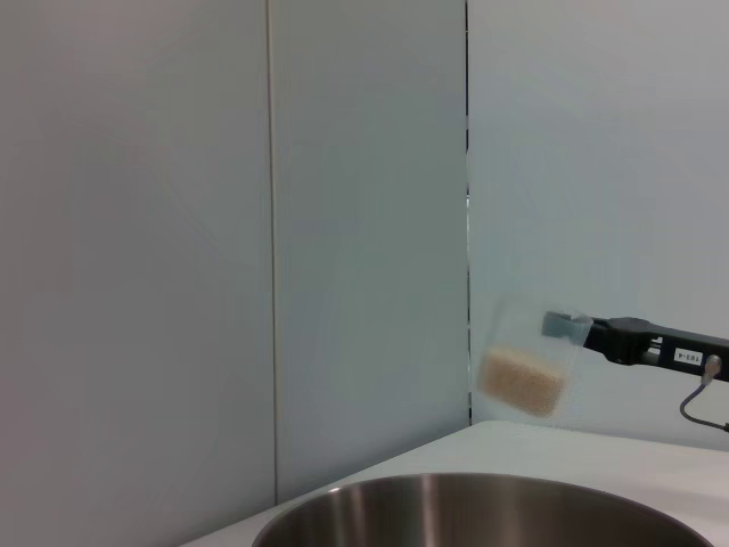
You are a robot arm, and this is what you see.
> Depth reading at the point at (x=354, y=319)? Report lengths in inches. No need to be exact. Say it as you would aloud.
thirty inches
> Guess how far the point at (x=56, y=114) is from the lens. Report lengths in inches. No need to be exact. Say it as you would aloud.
nineteen inches
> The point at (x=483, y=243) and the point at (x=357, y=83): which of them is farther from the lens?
the point at (x=483, y=243)
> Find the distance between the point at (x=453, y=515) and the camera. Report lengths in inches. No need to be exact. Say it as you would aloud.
seventeen inches
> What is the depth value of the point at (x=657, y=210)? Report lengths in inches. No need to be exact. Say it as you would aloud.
thirty-two inches
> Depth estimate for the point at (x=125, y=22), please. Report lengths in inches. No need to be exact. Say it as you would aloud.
twenty inches
